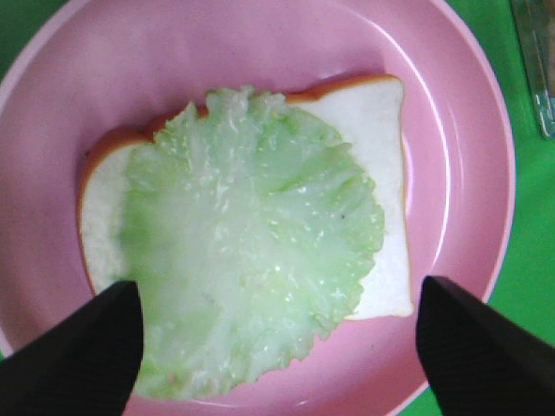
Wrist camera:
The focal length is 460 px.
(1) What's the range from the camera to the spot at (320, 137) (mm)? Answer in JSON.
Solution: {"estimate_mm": 173}
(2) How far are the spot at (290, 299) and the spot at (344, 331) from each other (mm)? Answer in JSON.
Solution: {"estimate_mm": 53}
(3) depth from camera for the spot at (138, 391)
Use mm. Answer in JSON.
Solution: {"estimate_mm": 179}
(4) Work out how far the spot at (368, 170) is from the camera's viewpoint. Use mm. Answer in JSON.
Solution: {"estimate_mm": 188}
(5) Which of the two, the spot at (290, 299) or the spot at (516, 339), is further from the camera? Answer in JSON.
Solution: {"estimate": "spot at (290, 299)"}
